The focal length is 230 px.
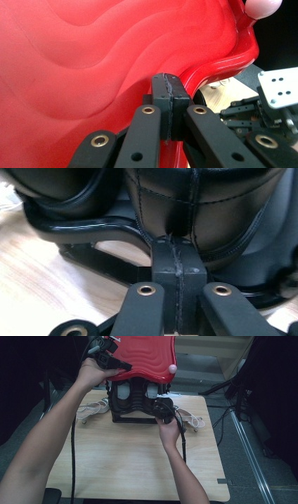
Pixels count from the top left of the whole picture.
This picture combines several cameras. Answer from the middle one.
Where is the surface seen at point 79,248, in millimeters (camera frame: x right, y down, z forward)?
(-97, -5, 315)

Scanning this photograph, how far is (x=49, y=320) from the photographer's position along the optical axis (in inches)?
10.87

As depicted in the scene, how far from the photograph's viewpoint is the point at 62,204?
0.187 meters

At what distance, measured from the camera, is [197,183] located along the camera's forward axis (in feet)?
0.256

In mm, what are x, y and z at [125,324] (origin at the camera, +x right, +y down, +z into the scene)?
(-6, 19, 59)

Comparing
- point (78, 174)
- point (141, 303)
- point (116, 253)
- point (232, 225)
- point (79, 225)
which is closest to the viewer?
point (141, 303)

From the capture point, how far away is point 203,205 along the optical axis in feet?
0.286

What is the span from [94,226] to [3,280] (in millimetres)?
204

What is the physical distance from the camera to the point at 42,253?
0.335 m

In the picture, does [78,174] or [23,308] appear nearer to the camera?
[78,174]

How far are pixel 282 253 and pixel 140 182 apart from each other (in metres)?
0.122

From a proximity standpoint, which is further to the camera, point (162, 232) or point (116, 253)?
point (116, 253)

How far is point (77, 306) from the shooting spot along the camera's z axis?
282 mm

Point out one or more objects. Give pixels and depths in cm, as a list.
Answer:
- black shoe [223,196]: 8.3 cm

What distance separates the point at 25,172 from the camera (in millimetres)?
146

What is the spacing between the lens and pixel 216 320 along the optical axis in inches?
2.55

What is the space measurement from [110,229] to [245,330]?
0.157 metres

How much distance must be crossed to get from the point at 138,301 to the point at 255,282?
0.119 metres
